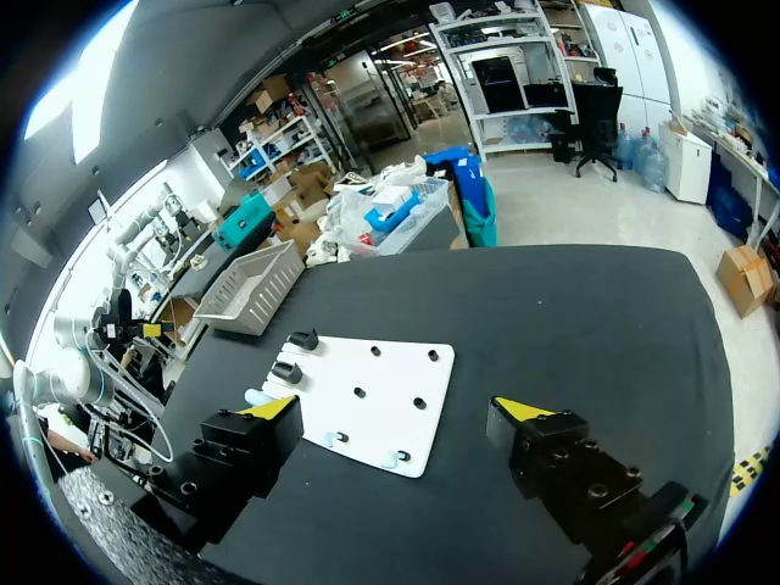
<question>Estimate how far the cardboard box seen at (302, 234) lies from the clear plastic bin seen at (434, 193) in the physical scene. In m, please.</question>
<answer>about 1.556 m</answer>
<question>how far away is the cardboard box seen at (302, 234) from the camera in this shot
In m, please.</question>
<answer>about 1.972 m</answer>
